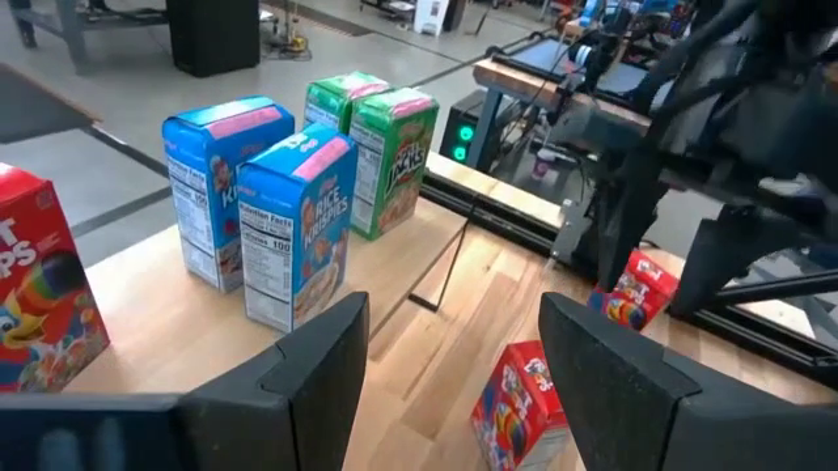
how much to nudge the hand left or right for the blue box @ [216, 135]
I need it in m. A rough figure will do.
Approximately 0.13 meters to the left.

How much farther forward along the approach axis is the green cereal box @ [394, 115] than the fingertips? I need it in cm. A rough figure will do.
Around 25 centimeters to go.

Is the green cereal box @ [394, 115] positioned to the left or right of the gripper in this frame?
Left.

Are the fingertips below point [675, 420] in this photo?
No.

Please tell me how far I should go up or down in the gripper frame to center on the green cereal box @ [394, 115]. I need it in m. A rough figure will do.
Move 0.03 meters up.

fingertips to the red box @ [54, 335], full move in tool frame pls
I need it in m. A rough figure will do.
Move the gripper 0.20 meters to the left, 0.07 meters down and 0.09 meters forward.

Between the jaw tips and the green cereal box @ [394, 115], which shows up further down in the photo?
The jaw tips are further down in the photo.

